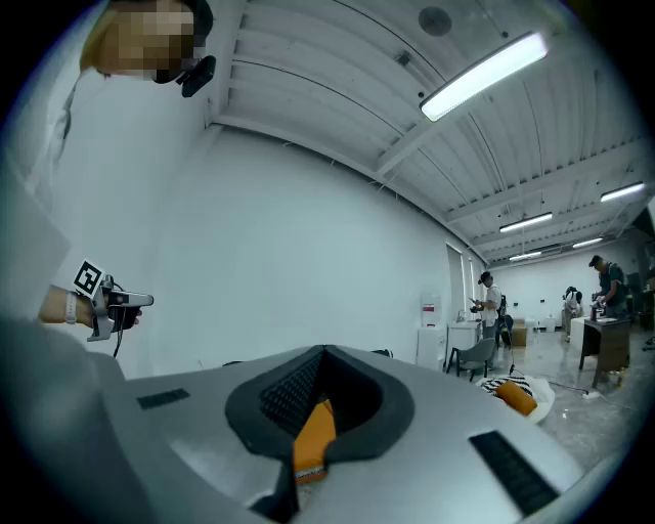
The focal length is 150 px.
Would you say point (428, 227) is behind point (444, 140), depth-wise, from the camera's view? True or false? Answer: true
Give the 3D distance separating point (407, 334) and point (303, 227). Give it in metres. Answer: 1.72 m
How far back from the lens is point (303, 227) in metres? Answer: 1.35 m
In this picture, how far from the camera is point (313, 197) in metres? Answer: 1.45 m
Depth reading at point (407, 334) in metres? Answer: 1.70 m
